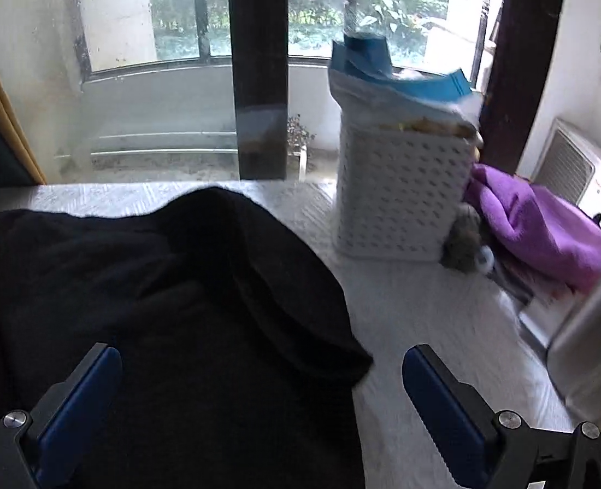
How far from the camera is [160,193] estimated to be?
340 mm

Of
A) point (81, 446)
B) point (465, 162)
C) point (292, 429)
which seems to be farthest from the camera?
point (465, 162)

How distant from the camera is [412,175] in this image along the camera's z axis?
224mm

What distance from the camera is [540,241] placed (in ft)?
0.722

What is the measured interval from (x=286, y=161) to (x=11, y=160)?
37.3 centimetres

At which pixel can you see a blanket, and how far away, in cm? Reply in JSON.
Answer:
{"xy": [539, 226], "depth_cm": 21.8}

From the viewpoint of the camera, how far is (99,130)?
0.391m

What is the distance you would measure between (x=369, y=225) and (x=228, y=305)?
0.401 ft

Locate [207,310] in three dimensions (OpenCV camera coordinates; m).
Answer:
(-0.062, 0.045, 0.217)

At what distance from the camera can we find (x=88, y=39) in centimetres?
31.0

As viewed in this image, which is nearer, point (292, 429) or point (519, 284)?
point (292, 429)

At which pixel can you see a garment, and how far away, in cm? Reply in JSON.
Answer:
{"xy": [168, 314], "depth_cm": 21.5}

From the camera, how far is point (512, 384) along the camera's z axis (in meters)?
0.194

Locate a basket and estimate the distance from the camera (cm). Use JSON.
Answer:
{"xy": [401, 194], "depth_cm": 23.6}

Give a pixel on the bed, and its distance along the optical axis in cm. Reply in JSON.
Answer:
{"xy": [428, 326], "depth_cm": 23.4}

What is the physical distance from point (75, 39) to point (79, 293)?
33.7 cm

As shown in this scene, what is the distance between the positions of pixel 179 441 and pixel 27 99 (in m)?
0.426

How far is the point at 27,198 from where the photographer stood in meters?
0.330

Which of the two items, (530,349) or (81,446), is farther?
(530,349)

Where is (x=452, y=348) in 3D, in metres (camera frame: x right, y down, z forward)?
(0.112, 0.074, 0.219)

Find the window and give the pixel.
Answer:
(157, 40)

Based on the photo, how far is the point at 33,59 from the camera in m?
0.272
